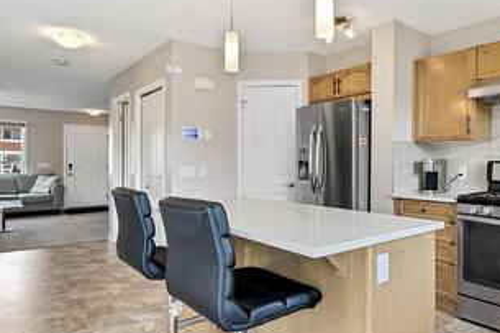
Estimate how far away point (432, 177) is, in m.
3.566
